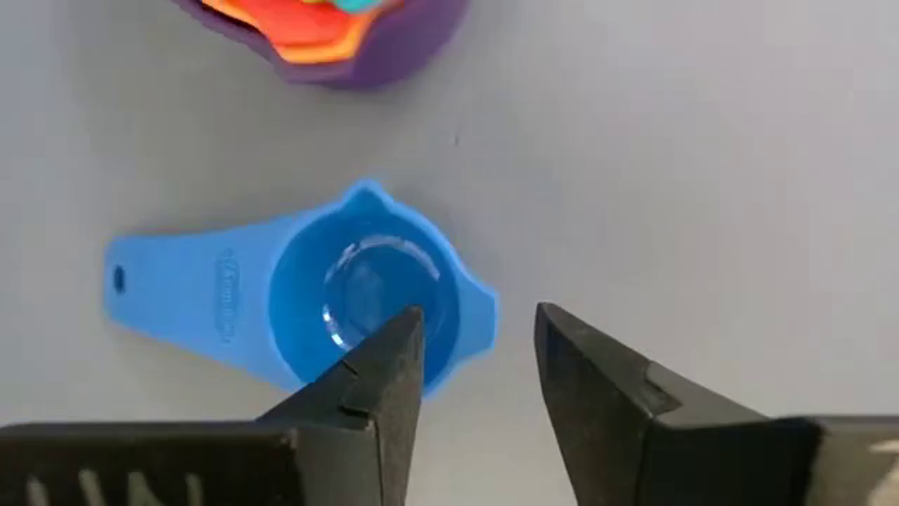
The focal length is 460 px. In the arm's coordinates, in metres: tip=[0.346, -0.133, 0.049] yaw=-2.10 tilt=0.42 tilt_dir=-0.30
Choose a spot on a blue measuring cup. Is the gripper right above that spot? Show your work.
Blue measuring cup: pixel (358, 304)
Where the gripper would land: (493, 328)
Error right in the picture: about -0.040 m
Error up in the picture: about 0.005 m
Picture right, in the arm's axes = (cos(yaw), sin(yaw)) = (cos(-2.10), sin(-2.10)) = (-0.505, -0.863)
Picture up, in the arm's axes = (-sin(yaw), cos(yaw)) = (0.863, -0.505)
Move = error right * picture right + error up * picture up = -0.040 * (-0.505, -0.863) + 0.005 * (0.863, -0.505) = (0.025, 0.032) m
Goal = tip + move = (0.346, -0.133) + (0.025, 0.032) = (0.371, -0.101) m
Distance to move = sqrt(0.025^2 + 0.032^2) = 0.041 m
Lined up (within 0.02 m)? 0.041 >= 0.02, so no
